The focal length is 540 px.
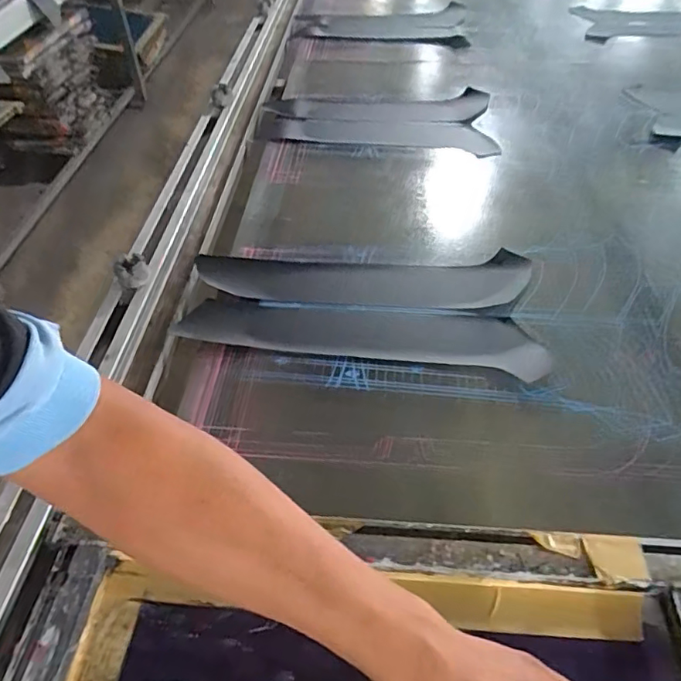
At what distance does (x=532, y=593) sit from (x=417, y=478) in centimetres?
13.8

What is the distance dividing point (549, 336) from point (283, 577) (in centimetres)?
46.8

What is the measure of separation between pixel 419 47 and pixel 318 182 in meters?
0.594

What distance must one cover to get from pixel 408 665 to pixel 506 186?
74.2 cm

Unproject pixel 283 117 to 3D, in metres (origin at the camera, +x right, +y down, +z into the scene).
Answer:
(-0.109, -0.426, 1.028)

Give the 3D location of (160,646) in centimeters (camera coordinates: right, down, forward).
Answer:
(-14.0, 23.9, 42.3)

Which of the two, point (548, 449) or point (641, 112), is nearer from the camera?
point (548, 449)

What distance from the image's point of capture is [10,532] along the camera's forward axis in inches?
18.70

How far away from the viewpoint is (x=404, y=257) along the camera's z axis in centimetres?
74.4

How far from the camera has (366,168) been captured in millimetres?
933

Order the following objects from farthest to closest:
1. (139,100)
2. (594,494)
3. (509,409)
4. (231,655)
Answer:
(139,100) → (509,409) → (594,494) → (231,655)

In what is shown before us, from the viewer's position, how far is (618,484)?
0.518 meters

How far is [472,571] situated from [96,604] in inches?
12.08

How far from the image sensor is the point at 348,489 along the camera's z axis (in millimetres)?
521

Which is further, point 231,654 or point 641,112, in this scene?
point 641,112

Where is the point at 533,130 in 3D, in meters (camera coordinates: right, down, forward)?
(0.360, -0.392, 1.005)

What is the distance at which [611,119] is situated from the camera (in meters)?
1.037

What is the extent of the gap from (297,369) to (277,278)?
160 mm

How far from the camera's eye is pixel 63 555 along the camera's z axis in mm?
449

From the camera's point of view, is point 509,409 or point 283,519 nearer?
point 283,519

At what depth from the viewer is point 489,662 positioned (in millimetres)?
293

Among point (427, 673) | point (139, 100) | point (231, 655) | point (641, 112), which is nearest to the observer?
point (427, 673)

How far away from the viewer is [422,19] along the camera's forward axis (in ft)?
4.375
